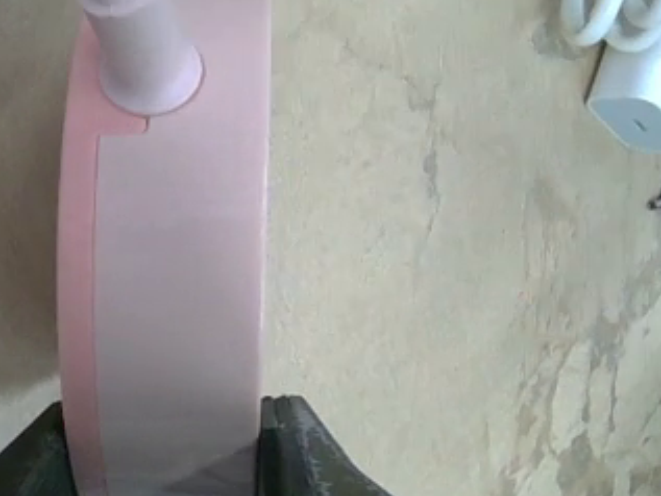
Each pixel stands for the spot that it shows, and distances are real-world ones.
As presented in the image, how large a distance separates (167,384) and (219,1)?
5.2cm

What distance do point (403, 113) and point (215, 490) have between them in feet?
0.567

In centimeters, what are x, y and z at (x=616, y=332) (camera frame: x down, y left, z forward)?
(3.4, -11.4, 37.6)

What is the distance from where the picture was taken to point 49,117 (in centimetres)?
19.7

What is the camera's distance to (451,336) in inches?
11.95

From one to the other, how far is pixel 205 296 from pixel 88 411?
2.1 centimetres

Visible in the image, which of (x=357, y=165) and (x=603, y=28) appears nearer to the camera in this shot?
(x=357, y=165)

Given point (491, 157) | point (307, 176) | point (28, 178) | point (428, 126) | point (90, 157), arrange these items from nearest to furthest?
point (90, 157), point (28, 178), point (307, 176), point (428, 126), point (491, 157)

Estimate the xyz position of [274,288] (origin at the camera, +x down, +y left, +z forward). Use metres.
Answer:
(0.011, 0.016, 0.248)

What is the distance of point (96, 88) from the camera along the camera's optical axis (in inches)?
4.44

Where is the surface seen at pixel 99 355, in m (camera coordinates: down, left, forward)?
(0.014, 0.030, 0.111)

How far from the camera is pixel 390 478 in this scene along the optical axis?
291 mm

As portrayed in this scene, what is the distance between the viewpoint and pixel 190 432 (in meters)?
0.120

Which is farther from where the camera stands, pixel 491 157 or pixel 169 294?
pixel 491 157

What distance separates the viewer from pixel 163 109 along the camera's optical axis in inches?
4.45

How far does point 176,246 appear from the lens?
0.113 m

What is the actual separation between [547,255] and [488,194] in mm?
42

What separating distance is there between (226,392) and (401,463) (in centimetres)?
18.5

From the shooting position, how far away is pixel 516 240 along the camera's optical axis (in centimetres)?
32.3

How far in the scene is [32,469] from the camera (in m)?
0.103

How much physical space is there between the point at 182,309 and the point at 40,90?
102 millimetres

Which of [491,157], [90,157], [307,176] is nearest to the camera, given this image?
[90,157]

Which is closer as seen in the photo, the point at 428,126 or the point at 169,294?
the point at 169,294
